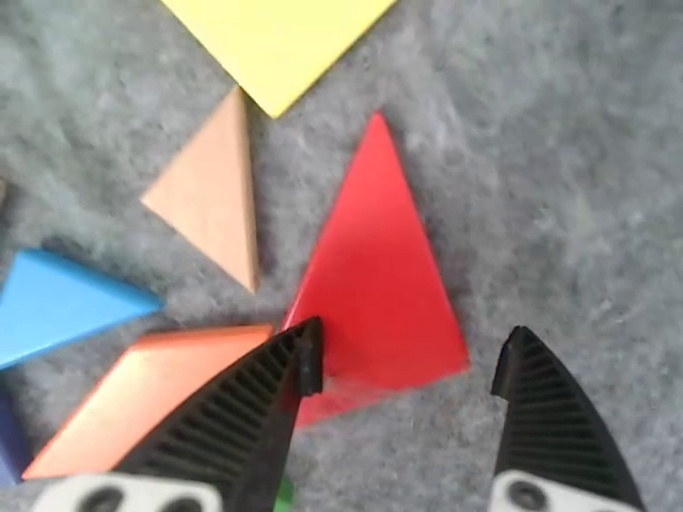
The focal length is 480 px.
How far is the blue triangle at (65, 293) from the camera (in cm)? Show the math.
Actual span ~ 2.2 cm
Edges: (50, 253), (82, 337)
Apparent span = sqrt((82 - 50)**2 + (337 - 253)**2) = 90 px
Depth = focal length * actual span / apparent span = 480 * 2.2 / 90 = 11.7 cm
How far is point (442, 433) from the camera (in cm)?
14.1
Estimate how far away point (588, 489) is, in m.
0.077
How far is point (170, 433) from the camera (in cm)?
8.5
